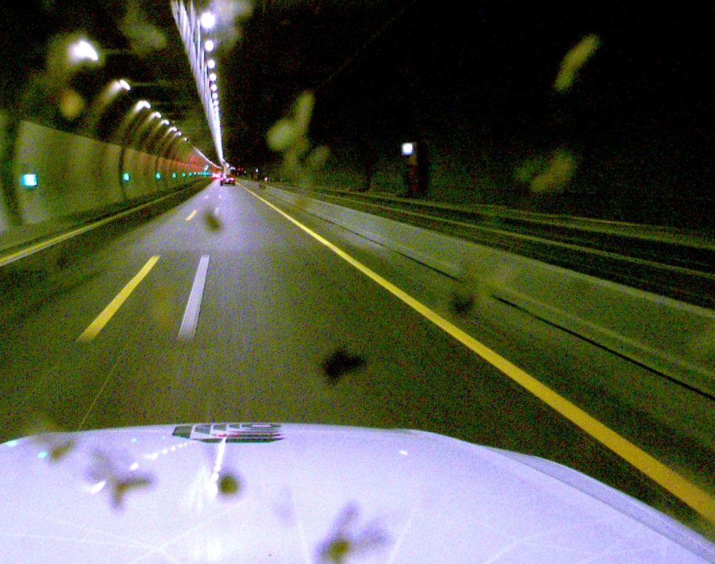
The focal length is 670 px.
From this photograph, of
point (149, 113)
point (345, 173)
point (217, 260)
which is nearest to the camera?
point (217, 260)

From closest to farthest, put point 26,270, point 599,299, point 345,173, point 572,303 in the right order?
point 599,299 < point 572,303 < point 26,270 < point 345,173

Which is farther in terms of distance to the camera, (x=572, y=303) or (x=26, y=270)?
(x=26, y=270)

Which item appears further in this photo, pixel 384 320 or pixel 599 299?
pixel 384 320

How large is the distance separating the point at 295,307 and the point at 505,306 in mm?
2315

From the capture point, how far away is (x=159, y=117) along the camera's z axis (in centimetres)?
3962

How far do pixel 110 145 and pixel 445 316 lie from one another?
91.7ft

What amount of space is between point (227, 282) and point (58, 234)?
8.70 metres

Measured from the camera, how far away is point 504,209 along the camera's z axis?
25706 mm

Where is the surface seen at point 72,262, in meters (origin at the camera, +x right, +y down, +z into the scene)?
(-4.97, -0.26, 10.98)

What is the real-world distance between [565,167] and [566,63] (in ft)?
12.9

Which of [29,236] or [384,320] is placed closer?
[384,320]

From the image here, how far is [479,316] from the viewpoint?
7.42 meters

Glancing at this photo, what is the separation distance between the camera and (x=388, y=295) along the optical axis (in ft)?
28.1

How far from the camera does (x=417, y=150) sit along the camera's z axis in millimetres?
36455

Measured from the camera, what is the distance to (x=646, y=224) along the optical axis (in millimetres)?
17761

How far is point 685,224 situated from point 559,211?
19.2 ft

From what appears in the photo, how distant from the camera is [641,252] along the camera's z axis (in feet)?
43.9

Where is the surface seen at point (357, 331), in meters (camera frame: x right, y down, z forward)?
(-0.06, 0.45, 6.69)

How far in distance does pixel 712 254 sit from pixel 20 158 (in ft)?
54.3

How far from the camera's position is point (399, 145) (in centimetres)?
4084

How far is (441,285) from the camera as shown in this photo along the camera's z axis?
9.34 meters

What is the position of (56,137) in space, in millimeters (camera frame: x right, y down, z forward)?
(-10359, -4795, 21028)
